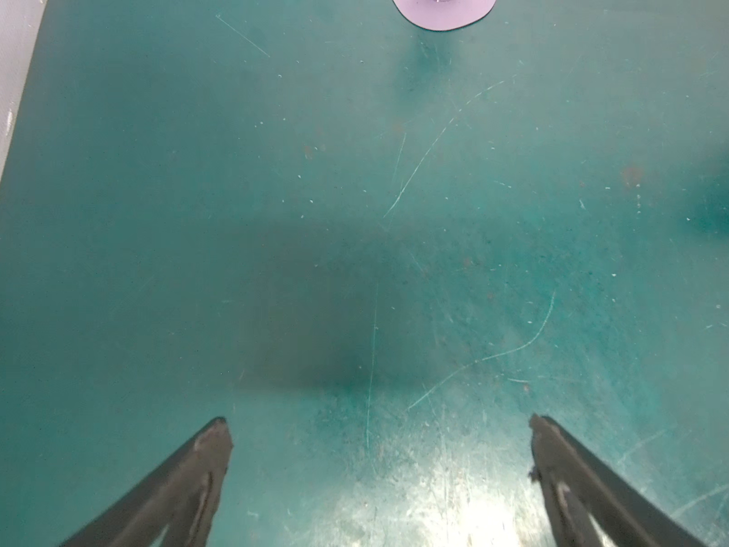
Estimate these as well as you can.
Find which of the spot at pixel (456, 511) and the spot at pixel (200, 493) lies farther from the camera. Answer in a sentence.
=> That would be the spot at pixel (456, 511).
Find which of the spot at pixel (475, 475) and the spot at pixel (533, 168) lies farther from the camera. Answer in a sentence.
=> That would be the spot at pixel (533, 168).
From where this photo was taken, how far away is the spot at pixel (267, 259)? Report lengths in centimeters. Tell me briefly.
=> About 18.7 centimeters.
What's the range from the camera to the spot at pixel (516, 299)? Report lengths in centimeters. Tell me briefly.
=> Roughly 17.9 centimeters from the viewpoint.
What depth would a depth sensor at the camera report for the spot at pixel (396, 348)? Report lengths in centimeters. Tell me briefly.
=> Roughly 17.5 centimeters from the viewpoint.
